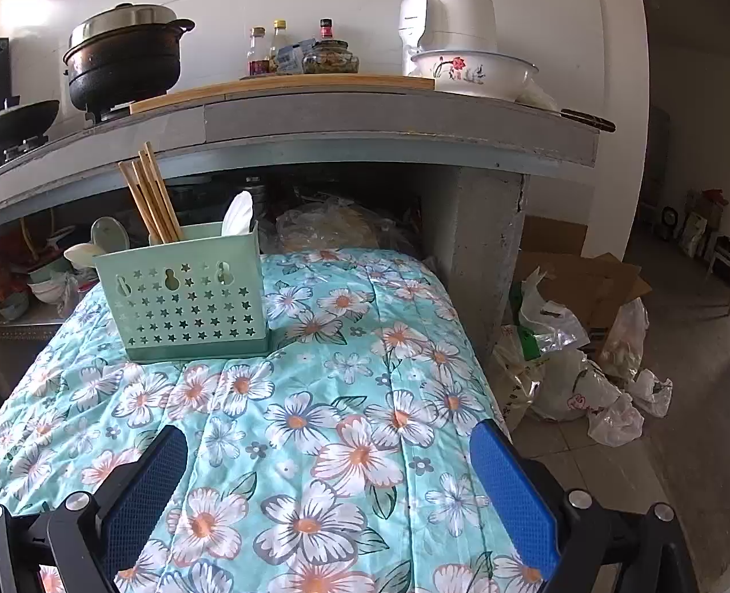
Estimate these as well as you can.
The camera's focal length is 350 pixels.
Q1. The point at (350, 341) is how far from the point at (456, 128) in inches? Tell me briefly.
A1. Looks like 12.8 inches.

Q2. State how much farther from the camera the point at (563, 332) is than the point at (397, 536). (in inches) Tell me briefly.
A2. 18.6 inches behind.

Q3. What is the depth value of the point at (174, 187) in inches? Tell me briefly.
A3. Around 31.9 inches.

Q4. how far is the point at (401, 93) from the point at (397, 536) in real life
(in inches) Tell me briefly.
A4. Close to 19.2 inches.

Q5. The point at (401, 93) is how far from the camera in inches? Answer in a sentence.
A5. The camera is 16.4 inches from the point at (401, 93).

Q6. Compute the depth of the point at (490, 307) in camera coordinates. (in inches) Answer in a sentence.
A6. The camera is 25.9 inches from the point at (490, 307).

